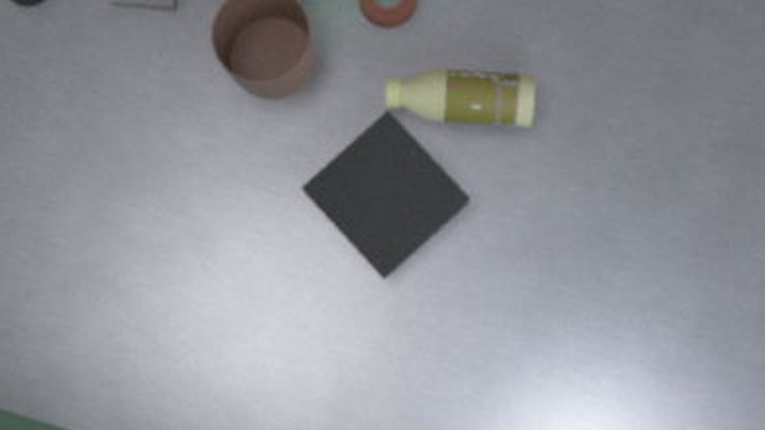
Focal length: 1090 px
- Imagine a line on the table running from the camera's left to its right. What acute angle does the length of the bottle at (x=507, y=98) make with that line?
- 4 deg
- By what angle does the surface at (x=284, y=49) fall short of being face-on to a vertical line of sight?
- 0 deg
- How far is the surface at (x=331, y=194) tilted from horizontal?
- 0 deg
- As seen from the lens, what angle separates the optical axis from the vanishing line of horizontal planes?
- 80 deg
